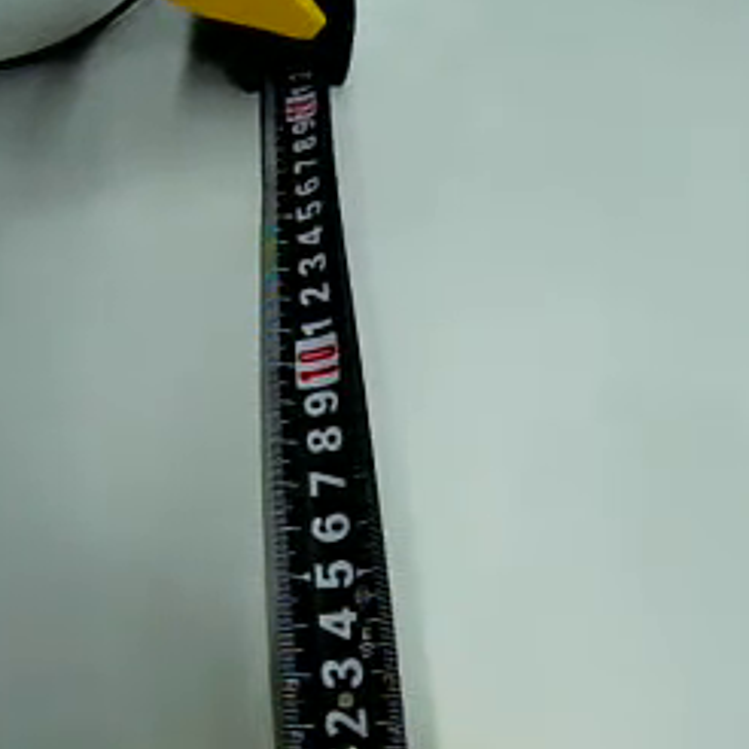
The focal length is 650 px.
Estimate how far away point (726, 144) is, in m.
0.19
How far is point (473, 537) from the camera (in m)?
0.14
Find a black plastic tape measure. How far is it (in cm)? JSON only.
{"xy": [333, 647], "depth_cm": 11.8}
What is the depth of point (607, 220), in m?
0.17
